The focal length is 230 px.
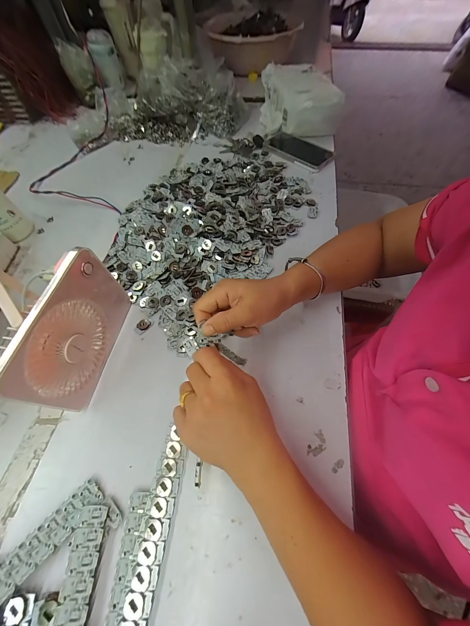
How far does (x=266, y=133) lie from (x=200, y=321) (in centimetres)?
59.3

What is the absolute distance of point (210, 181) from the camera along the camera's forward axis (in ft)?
1.648

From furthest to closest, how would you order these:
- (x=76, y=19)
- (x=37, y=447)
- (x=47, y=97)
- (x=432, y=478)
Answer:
(x=76, y=19), (x=47, y=97), (x=37, y=447), (x=432, y=478)

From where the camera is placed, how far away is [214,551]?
0.796 feet

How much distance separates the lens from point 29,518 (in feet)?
0.828

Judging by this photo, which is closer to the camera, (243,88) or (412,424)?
(412,424)

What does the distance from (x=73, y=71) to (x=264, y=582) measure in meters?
1.253

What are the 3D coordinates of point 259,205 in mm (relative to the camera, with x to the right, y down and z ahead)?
(49, -215, 466)

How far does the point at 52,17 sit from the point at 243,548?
50.88 inches

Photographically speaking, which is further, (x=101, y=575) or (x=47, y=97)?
(x=47, y=97)

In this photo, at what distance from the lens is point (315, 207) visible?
47.3 cm

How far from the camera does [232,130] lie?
24.67 inches

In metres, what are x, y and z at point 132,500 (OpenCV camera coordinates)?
(-0.114, 0.209, 0.261)

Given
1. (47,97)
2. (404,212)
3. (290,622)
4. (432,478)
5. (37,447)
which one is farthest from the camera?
(47,97)

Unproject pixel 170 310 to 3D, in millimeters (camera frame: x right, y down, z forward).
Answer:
(-101, -4, 369)

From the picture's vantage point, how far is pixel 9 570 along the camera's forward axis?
0.750 ft

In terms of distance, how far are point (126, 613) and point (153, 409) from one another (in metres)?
0.178

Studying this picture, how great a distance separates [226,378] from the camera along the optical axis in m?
0.223

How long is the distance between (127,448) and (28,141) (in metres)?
0.877

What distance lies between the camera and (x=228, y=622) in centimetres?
21.9

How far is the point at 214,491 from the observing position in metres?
0.266

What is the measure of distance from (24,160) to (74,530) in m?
0.849
